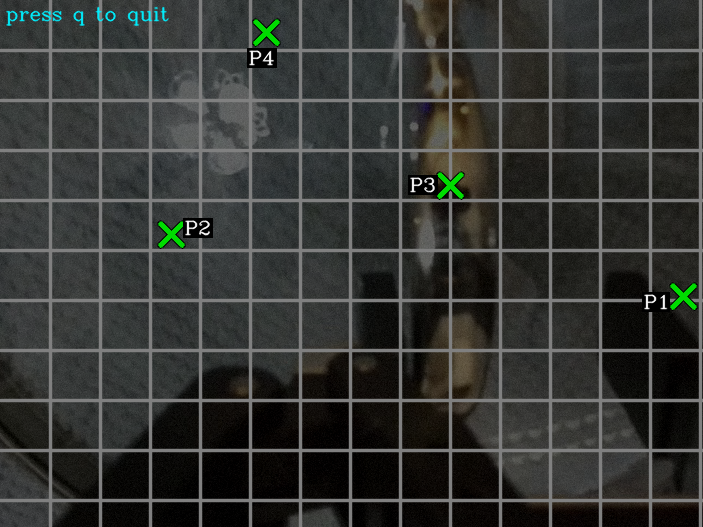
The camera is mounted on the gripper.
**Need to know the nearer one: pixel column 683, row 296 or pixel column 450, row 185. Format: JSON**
{"value": "pixel column 450, row 185"}

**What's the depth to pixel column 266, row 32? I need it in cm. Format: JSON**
{"value_cm": 18.9}

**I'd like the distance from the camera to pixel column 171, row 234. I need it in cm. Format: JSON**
{"value_cm": 20.7}

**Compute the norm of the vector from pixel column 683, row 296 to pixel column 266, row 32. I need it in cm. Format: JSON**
{"value_cm": 13.6}

